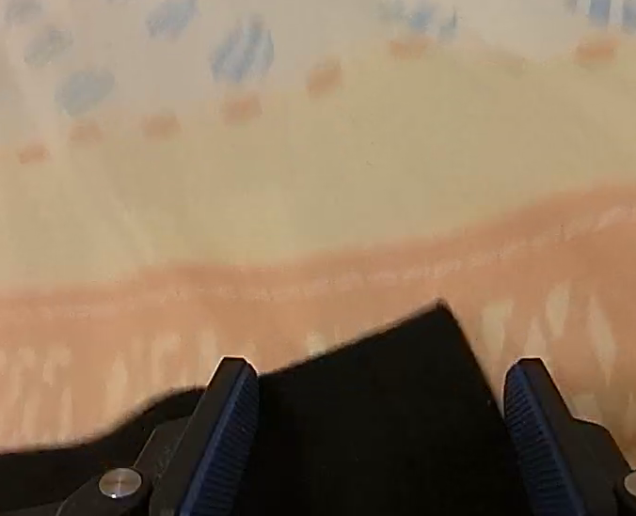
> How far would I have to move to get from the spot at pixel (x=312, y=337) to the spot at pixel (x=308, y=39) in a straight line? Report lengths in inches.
It comes to 4.6 inches.
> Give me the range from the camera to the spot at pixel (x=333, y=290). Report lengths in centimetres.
About 14.3 centimetres.
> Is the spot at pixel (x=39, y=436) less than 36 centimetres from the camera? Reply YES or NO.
YES.
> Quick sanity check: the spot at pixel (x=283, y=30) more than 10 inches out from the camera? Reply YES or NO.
NO.
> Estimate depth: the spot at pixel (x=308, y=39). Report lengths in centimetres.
About 20.0 centimetres.
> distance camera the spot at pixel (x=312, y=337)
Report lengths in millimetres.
I'd estimate 138 millimetres.
